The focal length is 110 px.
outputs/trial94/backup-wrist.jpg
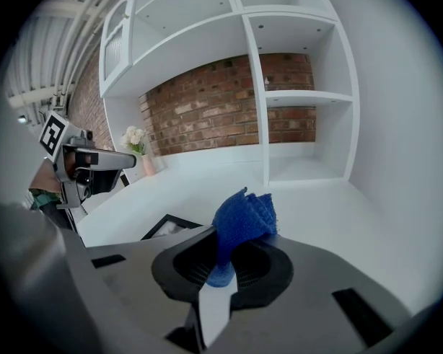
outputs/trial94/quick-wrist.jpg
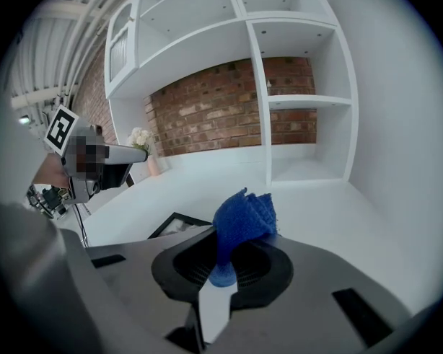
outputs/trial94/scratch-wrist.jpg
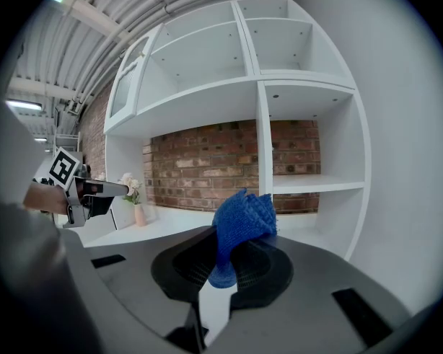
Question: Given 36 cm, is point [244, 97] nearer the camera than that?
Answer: Yep

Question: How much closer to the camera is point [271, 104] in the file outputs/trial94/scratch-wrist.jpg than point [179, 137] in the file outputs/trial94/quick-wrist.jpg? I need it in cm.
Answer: 41.8 cm

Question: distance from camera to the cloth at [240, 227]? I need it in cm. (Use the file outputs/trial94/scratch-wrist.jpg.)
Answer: 7.4 cm

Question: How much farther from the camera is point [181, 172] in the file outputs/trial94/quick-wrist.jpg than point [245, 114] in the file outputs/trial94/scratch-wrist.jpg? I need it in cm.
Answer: 19.7 cm

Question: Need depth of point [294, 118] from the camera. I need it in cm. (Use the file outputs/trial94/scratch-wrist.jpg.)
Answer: 35.3 cm

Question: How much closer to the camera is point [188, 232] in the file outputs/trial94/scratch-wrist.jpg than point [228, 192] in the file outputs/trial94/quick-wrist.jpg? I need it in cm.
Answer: 25.9 cm

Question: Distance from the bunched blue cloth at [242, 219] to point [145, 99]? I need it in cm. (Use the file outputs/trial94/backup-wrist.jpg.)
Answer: 94.6 cm

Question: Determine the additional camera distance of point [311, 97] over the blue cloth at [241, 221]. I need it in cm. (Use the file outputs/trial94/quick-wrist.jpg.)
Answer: 11.1 cm

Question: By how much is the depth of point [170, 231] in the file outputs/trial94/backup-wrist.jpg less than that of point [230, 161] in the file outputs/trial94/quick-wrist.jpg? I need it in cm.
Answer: 36.4 cm

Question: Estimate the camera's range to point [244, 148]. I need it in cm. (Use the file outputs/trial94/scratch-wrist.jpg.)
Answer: 52.0 cm

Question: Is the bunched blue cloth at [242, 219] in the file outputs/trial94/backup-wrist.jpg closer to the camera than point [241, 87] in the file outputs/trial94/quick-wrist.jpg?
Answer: Yep

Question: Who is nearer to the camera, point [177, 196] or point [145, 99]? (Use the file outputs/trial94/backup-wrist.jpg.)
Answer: Point [177, 196]

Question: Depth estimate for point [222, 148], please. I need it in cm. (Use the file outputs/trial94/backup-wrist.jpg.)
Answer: 54.1 cm

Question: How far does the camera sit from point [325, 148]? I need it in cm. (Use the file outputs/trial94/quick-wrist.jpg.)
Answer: 32.9 cm

